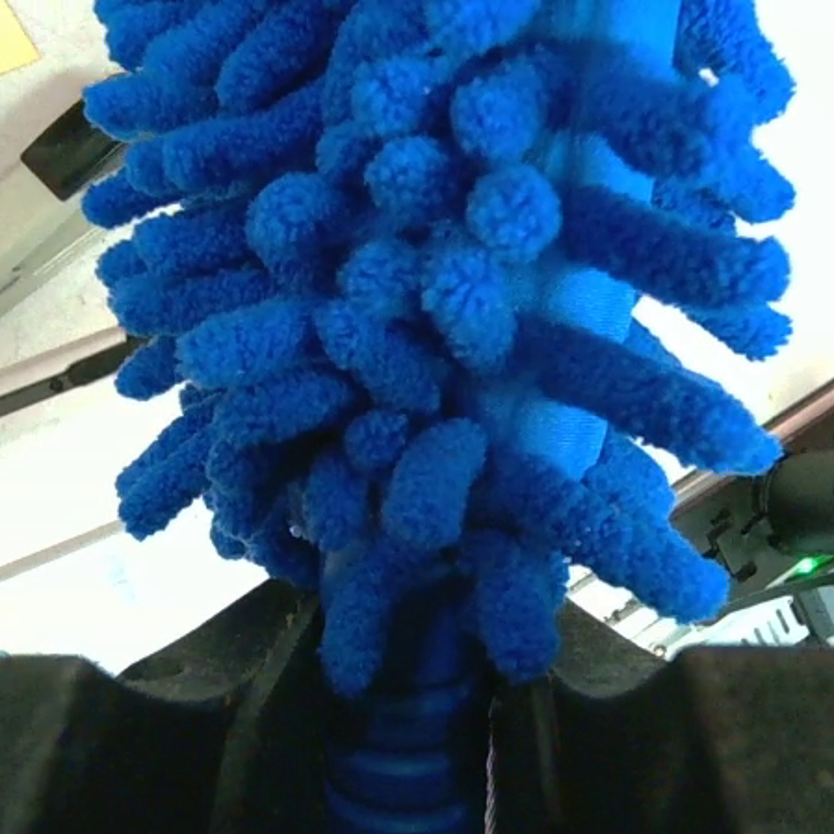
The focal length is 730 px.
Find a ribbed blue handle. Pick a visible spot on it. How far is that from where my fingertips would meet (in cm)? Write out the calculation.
Where the fingertips would meet: pixel (406, 532), depth: about 14.9 cm
Ribbed blue handle: pixel (407, 747), depth: about 9.1 cm
Ahead = object depth - fingertip depth = 9.1 - 14.9 = -5.8 cm
Right of the fingertips: about 0.1 cm
Down from the fingertips: about 2.0 cm
Distance = sqrt(ahead^2 + right^2 + down^2) = sqrt((-5.8)^2 + 0.1^2 + 2.0^2) = 6.1 cm
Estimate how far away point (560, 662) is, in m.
0.08
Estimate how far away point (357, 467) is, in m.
0.09
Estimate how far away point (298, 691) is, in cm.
7.9
